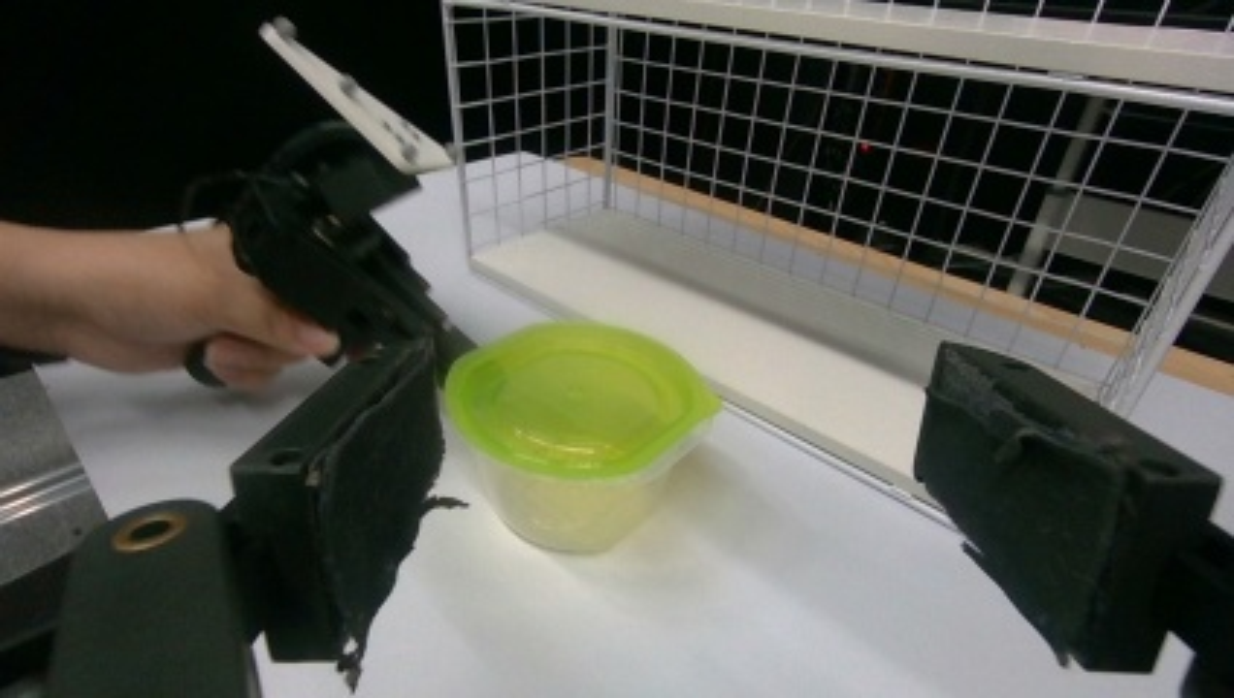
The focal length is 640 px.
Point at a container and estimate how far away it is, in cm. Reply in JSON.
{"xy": [580, 405], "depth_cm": 26.6}
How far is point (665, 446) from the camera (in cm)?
23.6
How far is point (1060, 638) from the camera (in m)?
0.07
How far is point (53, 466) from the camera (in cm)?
112.7
